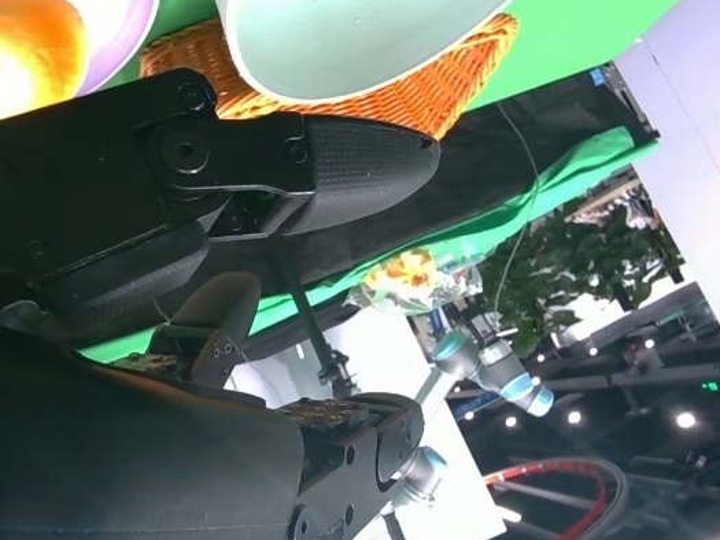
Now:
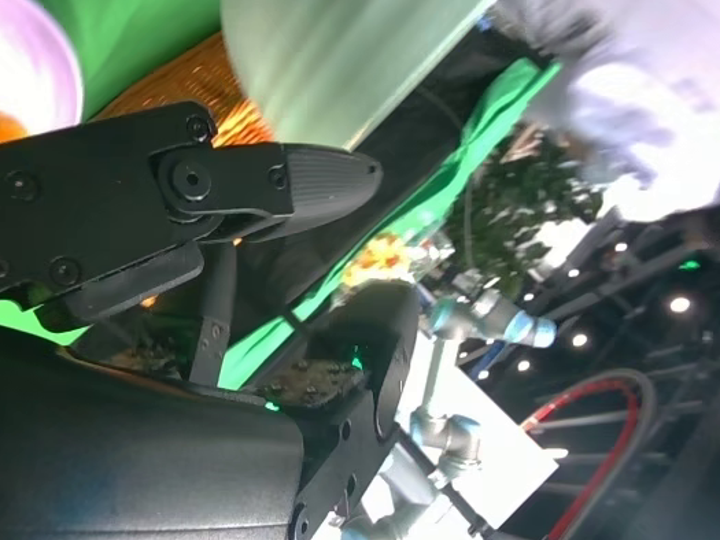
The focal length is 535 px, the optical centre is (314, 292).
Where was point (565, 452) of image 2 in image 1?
[518, 518]
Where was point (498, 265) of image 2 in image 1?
[523, 317]
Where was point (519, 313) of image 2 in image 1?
[523, 374]
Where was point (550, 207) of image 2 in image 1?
[595, 281]
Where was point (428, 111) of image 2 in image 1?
[509, 146]
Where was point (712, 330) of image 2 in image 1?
[708, 458]
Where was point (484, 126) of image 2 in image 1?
[560, 181]
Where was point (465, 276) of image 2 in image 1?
[485, 319]
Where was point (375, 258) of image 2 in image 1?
[404, 270]
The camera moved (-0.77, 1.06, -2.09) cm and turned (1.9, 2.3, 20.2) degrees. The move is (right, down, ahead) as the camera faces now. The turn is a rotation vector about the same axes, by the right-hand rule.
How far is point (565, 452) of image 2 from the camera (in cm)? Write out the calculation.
Match in image 1: (518, 518)
Lens distortion: small
Without the rotation = (518, 518) rotated by (-1.9, -2.3, -20.2) degrees = (564, 454)
Disparity in y = 454 - 452 = 2 px, too small to triangulate
Depth: about 500.5 cm
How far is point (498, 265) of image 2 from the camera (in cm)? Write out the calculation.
Match in image 1: (523, 317)
Lens distortion: small
Without the rotation = (523, 317) rotated by (-1.9, -2.3, -20.2) degrees = (498, 265)
Disparity in x = 498 - 498 = 0 px, too small to triangulate
Depth: about 433.2 cm
